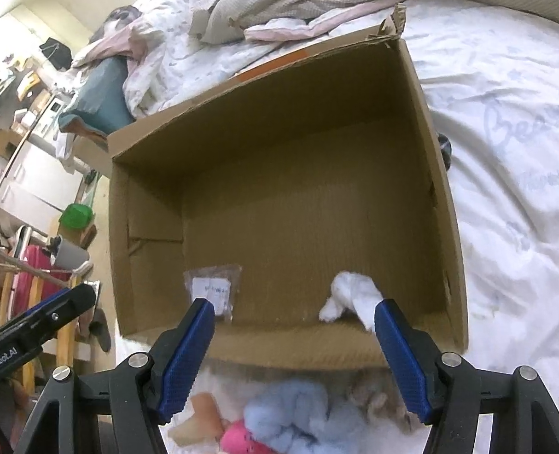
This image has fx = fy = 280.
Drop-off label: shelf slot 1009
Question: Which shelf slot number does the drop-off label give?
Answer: The label gives shelf slot 1009.

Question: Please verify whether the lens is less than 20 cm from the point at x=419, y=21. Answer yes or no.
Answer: no

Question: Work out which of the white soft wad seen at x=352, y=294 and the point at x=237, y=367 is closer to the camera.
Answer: the white soft wad seen at x=352, y=294

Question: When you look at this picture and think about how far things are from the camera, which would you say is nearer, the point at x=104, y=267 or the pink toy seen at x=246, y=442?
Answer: the pink toy seen at x=246, y=442

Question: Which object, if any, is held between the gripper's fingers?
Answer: The gripper isn't holding anything between its fingers.

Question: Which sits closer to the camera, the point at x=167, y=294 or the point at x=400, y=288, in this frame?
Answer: the point at x=400, y=288

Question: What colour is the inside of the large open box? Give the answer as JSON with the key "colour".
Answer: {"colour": "brown"}

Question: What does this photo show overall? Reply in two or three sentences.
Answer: An open cardboard box lies on a bed or similar surface covered with a white patterned sheet, with two small whitish items inside it. Several soft-looking items in blue, pink and brown lie in front of the box, and blue and black gripper fingers reach in from the bottom of the view. The left side of the background is cluttered with assorted household things.

